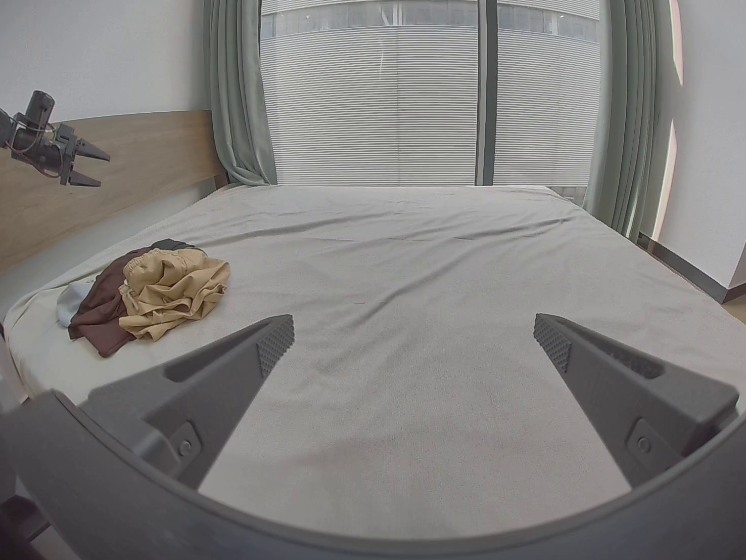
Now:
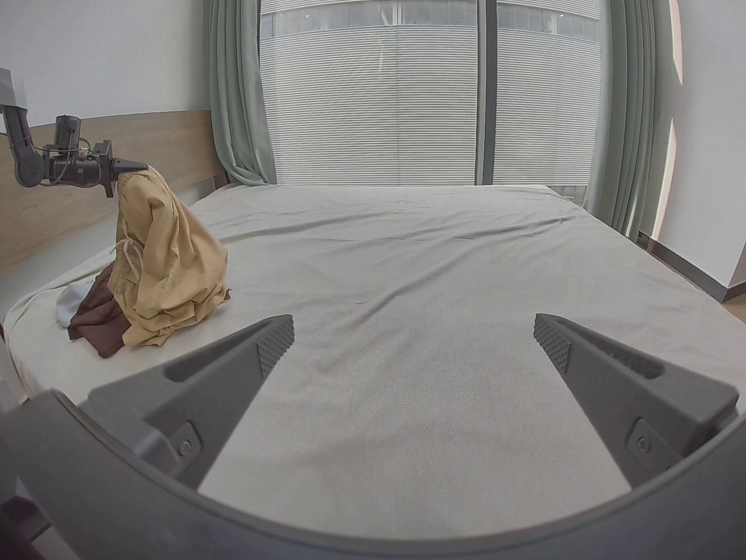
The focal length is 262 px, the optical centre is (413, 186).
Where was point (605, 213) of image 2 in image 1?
[605, 213]
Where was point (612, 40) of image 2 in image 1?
[613, 40]
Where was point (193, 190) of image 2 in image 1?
[193, 191]
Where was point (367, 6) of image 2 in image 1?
[367, 7]
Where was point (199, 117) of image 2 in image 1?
[200, 117]
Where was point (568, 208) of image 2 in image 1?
[568, 208]
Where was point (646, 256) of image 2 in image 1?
[646, 257]
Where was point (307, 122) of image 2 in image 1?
[308, 122]
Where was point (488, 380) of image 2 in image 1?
[488, 380]
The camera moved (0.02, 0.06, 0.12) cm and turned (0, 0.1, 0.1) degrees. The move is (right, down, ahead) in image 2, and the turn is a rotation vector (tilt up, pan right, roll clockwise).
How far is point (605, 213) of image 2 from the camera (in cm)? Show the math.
Same point in image 1: (605, 213)
Lens distortion: too large to triangulate
Depth by eye ~ 143.2 cm
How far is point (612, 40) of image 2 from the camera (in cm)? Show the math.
Same point in image 1: (613, 40)
Lens distortion: too large to triangulate
Depth by eye ~ 118.7 cm
